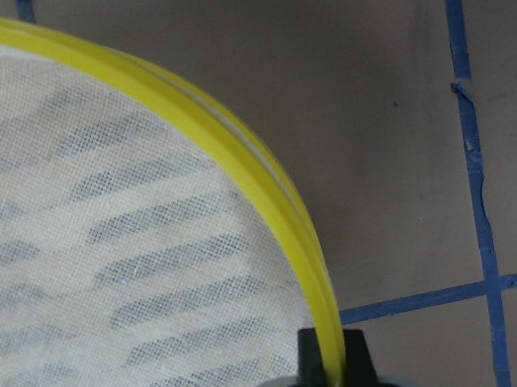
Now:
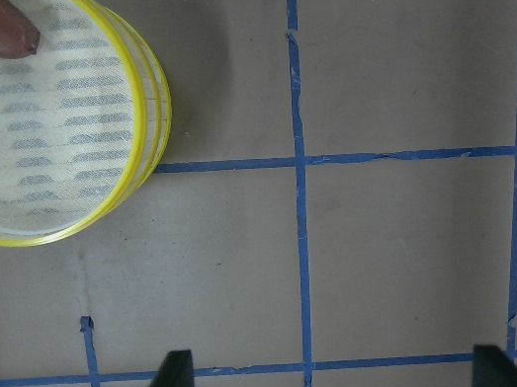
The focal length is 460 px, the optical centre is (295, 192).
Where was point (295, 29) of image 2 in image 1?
[466, 76]
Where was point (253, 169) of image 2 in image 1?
[419, 310]
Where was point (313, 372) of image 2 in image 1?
out of view
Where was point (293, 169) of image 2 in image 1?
[482, 299]
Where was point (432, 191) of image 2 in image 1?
out of view
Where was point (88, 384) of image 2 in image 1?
out of view
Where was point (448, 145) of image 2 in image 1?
out of view
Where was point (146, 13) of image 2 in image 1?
[215, 86]
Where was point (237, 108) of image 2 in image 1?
[384, 218]
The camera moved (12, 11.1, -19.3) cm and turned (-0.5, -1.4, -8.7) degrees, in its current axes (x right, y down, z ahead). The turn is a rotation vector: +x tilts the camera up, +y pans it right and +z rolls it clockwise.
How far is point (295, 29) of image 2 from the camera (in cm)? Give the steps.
Match in image 1: (466, 76)
Lens distortion: small
Without the rotation = (466, 76) rotated by (0.5, 1.4, 8.7) degrees = (495, 99)
Shift in x = 495 − 295 = 200 px
Pixels from centre = 495 − 295 = 200 px
Depth = (focal length × move right − pixels from centre × move ahead) / shift = (460 × 12 − 200 × (-19.3)) / 200 = (5520 − (-3860)) / 200 = 9380 / 200 = 46.9 cm
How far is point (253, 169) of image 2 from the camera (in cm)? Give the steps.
Match in image 1: (419, 310)
Lens distortion: small
Without the rotation = (419, 310) rotated by (0.5, 1.4, 8.7) degrees = (412, 325)
Shift in x = 412 − 253 = 159 px
Pixels from centre = 412 − 295 = 117 px
Depth = (focal length × move right − pixels from centre × move ahead) / shift = (460 × 12 − 117 × (-19.3)) / 159 = (5520 − (-2258.1)) / 159 = 7778.1 / 159 = 48.9 cm
